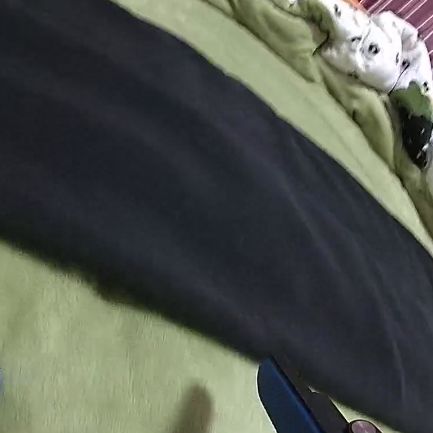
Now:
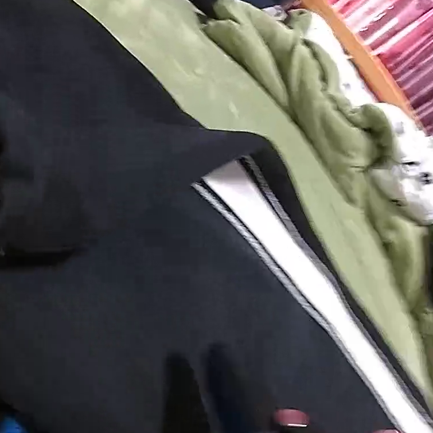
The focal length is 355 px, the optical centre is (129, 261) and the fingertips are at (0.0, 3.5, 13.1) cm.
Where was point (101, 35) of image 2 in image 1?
out of view
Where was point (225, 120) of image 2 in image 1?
[175, 26]
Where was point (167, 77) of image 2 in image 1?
[124, 4]
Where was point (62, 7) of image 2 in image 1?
out of view
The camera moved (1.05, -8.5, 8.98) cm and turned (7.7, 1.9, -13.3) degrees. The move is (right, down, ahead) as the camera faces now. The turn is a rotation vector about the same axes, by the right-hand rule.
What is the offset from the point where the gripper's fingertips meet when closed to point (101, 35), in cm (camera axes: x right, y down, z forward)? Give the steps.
Match in image 1: out of view, so can't triangulate
Estimated depth ≈ 18.1 cm
Right of the camera ≈ -1.7 cm
Down from the camera ≈ -13.6 cm
Offset = (right, down, depth) - fingertips = (-1.7, -13.6, 18.1) - (0.0, 3.5, 13.1) = (-1.7, -17.1, 5.0) cm
If I closed now, would that point be between the fingertips? no
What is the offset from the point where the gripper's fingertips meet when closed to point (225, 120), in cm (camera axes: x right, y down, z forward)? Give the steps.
Match in image 1: (175, 26)
Lens distortion: too large to triangulate
Estimated depth ≈ 30.1 cm
Right of the camera ≈ 8.8 cm
Down from the camera ≈ -13.1 cm
Offset = (right, down, depth) - fingertips = (8.8, -13.1, 30.1) - (0.0, 3.5, 13.1) = (8.8, -16.6, 17.0) cm
If I closed now, would that point be between the fingertips? no
